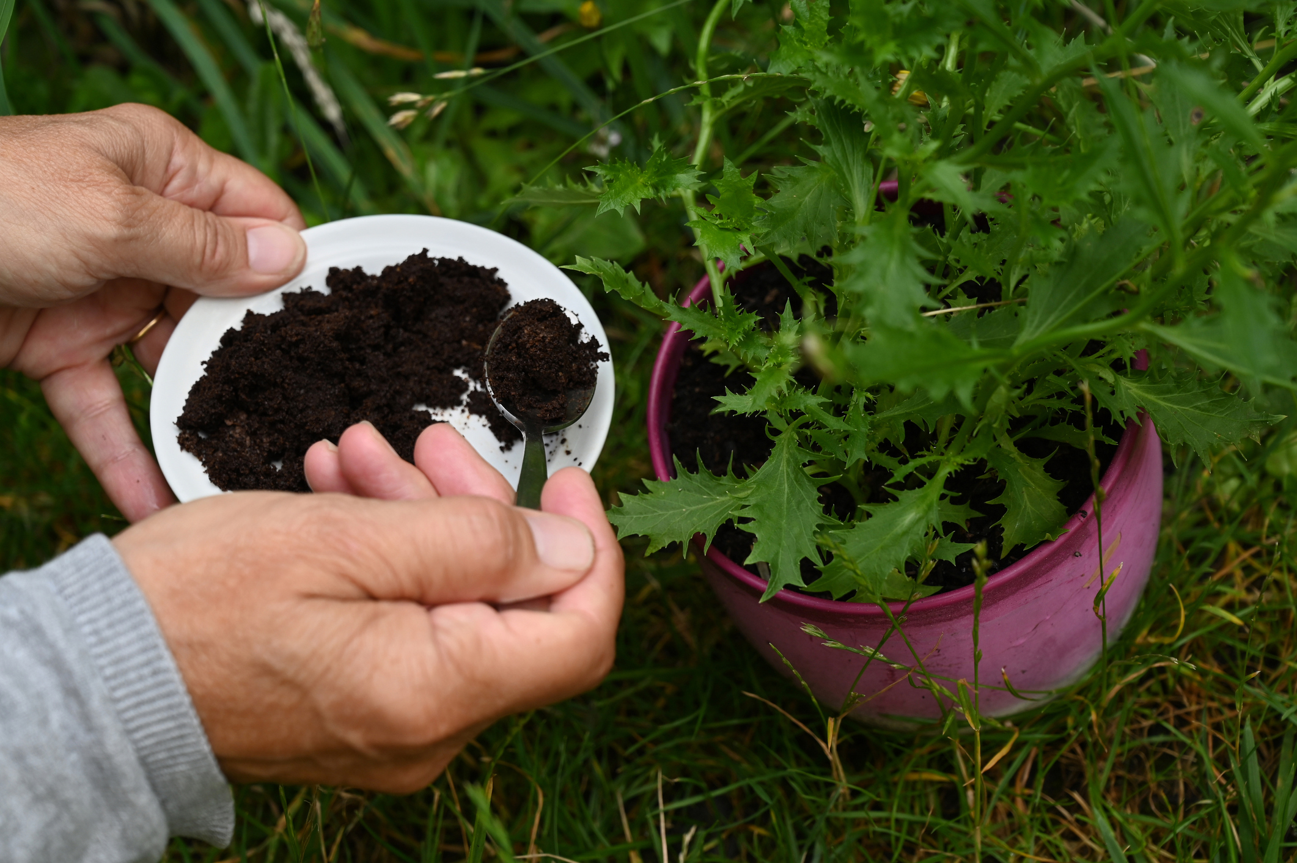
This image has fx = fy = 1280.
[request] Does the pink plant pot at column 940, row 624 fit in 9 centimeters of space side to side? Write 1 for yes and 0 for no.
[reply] 0
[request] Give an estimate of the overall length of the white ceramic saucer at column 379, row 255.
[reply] Approximately 16 centimeters.
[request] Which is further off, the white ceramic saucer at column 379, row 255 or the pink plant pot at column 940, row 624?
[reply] The white ceramic saucer is the more distant one.
